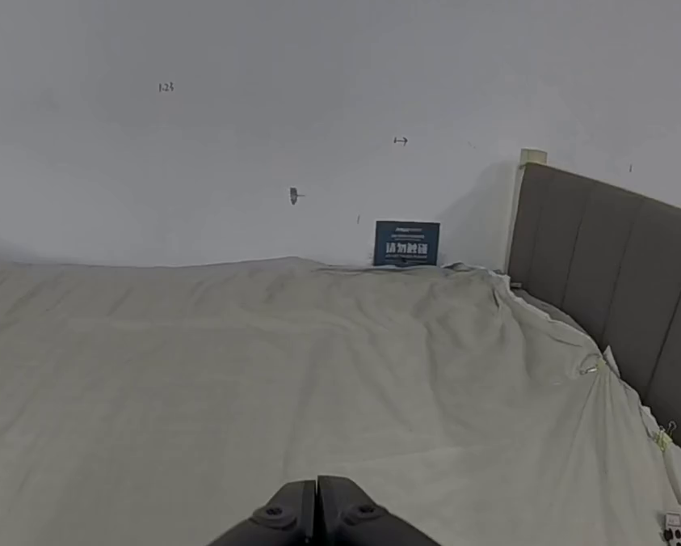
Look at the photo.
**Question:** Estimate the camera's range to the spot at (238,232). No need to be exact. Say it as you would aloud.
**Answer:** one hundred twenty-two centimetres

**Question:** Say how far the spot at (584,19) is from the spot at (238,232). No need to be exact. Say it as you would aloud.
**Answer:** one hundred seventeen centimetres

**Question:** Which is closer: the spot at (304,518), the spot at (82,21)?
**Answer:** the spot at (304,518)

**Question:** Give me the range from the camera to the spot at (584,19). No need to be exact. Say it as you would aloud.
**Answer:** one hundred eight centimetres

